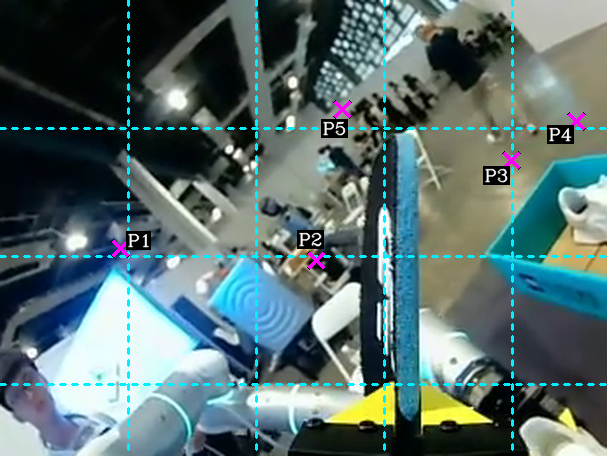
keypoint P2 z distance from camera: 4.40 m
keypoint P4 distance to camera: 2.50 m
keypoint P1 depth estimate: 6.91 m
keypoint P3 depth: 3.14 m
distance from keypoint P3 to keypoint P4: 0.78 m
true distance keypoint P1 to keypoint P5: 5.28 m
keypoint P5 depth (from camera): 7.16 m
